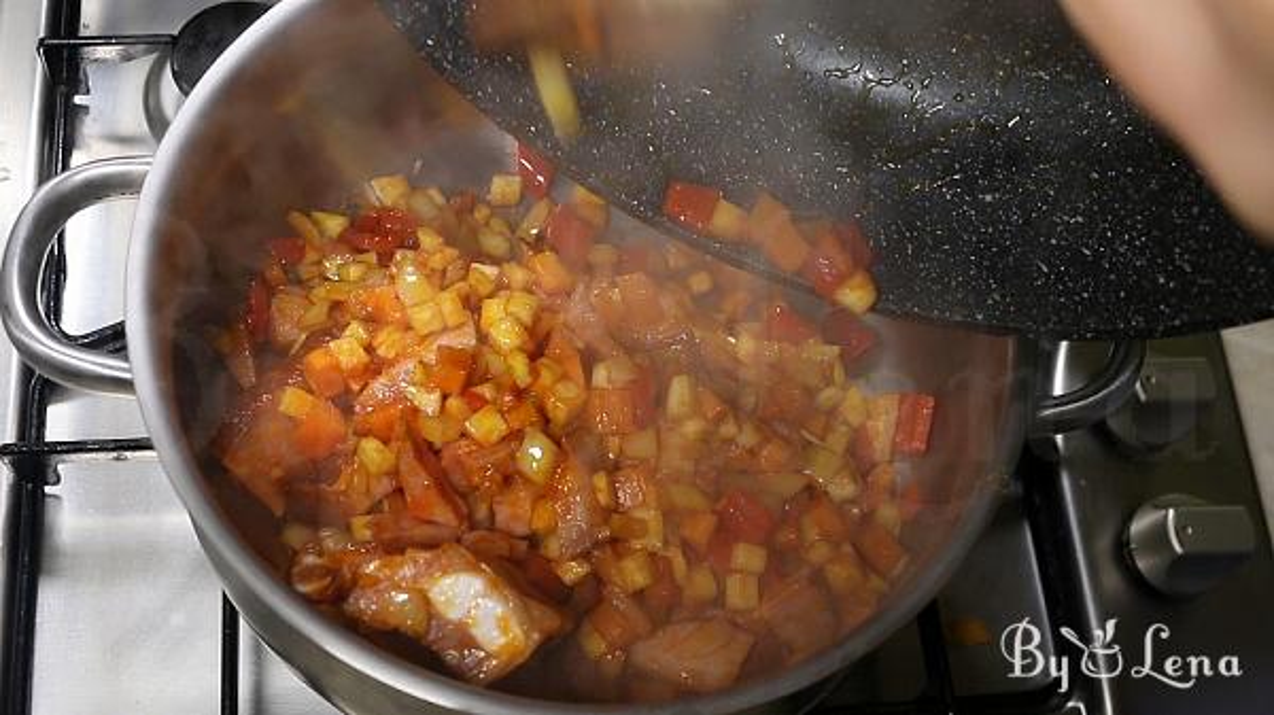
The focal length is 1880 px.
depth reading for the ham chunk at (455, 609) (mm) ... 574
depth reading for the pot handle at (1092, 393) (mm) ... 580
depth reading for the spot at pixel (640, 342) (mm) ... 669
